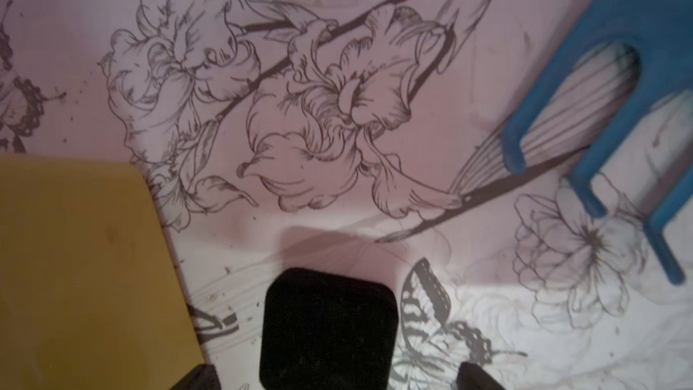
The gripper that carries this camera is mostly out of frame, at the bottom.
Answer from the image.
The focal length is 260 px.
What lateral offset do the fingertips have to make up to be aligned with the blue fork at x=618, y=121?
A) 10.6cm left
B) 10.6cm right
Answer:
B
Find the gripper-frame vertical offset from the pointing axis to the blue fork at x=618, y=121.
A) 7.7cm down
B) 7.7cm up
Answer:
B
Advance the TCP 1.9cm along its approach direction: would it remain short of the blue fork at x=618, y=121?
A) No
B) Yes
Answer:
B
